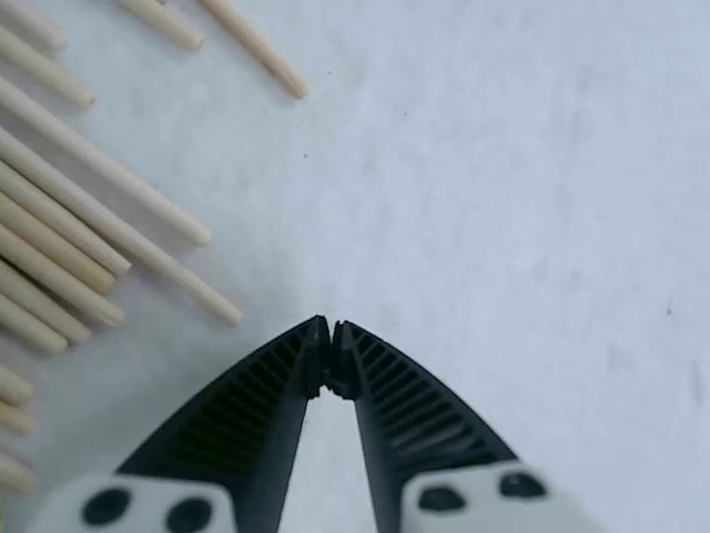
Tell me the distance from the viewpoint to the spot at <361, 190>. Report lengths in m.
approx. 0.164 metres
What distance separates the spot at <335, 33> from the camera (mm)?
approx. 160 millimetres
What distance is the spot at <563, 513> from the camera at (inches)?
approx. 2.9 inches
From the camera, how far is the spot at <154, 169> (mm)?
approx. 141 millimetres
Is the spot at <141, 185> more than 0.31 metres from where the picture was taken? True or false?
false
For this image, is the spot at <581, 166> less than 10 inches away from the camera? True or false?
true
